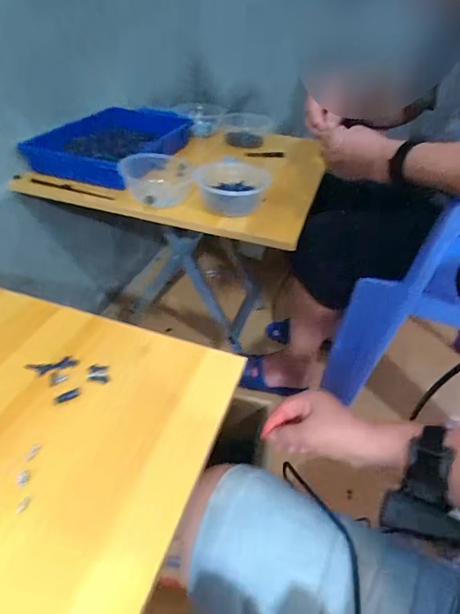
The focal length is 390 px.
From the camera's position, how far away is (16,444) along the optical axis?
0.35 m

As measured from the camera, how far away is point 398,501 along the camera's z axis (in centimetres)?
35.6

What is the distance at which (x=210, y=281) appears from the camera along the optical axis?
1.24 meters

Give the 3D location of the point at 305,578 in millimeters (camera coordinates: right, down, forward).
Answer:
(63, 226, 328)

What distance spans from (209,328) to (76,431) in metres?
0.75

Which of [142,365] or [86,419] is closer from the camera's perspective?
[86,419]

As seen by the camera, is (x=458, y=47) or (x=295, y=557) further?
(x=458, y=47)

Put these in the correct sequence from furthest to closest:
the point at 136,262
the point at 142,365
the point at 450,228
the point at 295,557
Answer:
the point at 136,262, the point at 450,228, the point at 142,365, the point at 295,557

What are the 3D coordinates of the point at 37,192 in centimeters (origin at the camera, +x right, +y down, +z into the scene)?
(-34.3, -20.5, 70.1)

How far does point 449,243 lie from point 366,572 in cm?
41.6

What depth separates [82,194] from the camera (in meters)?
0.69

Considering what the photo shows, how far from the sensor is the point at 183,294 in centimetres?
114.5

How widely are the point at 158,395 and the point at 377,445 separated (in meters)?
0.22

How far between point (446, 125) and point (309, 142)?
312mm

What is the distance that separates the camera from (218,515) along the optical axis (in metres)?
0.36

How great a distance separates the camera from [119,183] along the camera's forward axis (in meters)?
0.69

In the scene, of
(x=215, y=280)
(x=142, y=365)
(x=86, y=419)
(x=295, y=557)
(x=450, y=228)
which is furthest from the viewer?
(x=215, y=280)

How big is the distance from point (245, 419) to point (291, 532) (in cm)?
40.8

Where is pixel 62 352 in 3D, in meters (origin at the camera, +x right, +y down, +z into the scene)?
(-0.182, 0.049, 0.426)

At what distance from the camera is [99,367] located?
416 mm

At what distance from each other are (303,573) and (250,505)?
0.223 ft

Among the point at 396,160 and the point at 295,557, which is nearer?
the point at 295,557

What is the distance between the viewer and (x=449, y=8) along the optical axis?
35.2 centimetres
